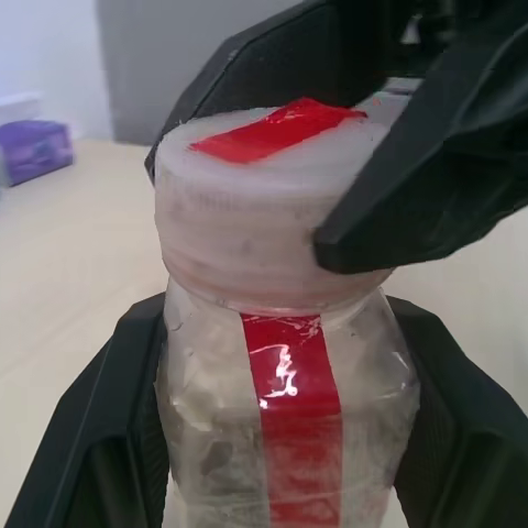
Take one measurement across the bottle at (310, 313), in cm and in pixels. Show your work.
Real size ~ 3.7 cm
Edge pixels: (164, 314), (390, 313)
Apparent size = sqrt((390 - 164)**2 + (314 - 313)**2) = 226 px
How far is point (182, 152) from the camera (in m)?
0.062
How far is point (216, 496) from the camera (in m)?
0.069
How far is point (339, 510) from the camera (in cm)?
6.9
